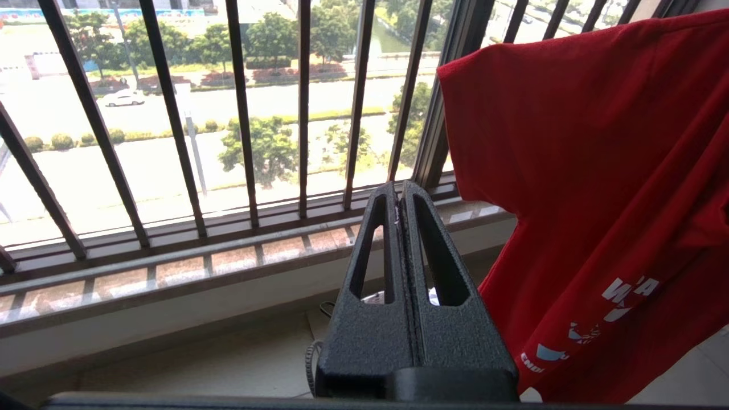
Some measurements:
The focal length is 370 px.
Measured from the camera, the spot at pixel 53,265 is 88.2 cm away.
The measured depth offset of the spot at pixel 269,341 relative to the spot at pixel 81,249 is 21.4 cm.
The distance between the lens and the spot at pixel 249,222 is 106.1 cm.
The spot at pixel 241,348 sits 109.5 cm from the camera.
